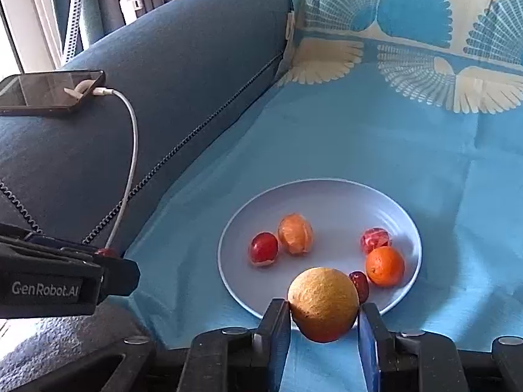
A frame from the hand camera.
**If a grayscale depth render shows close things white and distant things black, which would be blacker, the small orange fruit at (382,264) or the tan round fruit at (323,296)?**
the small orange fruit

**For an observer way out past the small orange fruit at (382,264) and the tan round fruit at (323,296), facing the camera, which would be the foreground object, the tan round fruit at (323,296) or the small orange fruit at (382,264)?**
the small orange fruit

